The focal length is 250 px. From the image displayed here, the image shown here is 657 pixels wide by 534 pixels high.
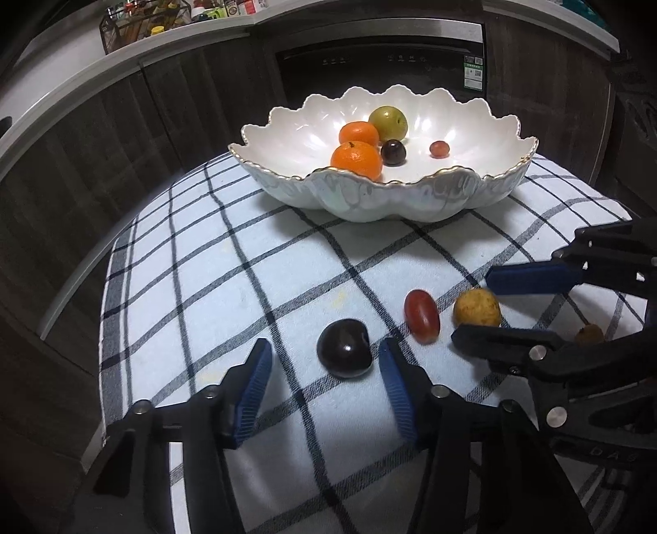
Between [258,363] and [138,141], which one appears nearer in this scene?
[258,363]

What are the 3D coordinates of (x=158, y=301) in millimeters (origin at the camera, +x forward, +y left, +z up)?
(171, 135, -17)

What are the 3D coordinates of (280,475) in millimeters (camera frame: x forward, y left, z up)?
(88, 21, -89)

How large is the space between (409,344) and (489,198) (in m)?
0.110

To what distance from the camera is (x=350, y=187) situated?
4.86 inches

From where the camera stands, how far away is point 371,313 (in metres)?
0.141

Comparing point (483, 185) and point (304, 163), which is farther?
point (304, 163)

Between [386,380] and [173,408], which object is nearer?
[173,408]

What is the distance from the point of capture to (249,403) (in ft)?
0.263

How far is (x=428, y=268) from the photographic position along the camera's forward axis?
0.503 ft

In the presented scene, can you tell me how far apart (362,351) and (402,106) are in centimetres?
32.6

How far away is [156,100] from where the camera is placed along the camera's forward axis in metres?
0.377

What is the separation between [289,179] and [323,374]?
0.111 meters

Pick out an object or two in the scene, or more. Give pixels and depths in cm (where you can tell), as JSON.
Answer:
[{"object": "white scalloped bowl", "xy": [411, 197], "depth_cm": 12.5}, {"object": "red grape", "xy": [438, 149], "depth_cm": 22.4}, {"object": "dark plum", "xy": [393, 152], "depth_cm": 22.0}, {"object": "yellow speckled fruit", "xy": [477, 308], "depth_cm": 10.7}, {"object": "oven", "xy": [382, 62]}, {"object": "green fruit", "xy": [388, 123], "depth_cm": 23.9}]

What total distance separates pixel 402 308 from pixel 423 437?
3.34 inches

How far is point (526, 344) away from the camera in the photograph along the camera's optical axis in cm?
7.1

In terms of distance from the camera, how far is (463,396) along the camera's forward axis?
3.89 inches

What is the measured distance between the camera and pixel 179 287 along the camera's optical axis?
178 millimetres
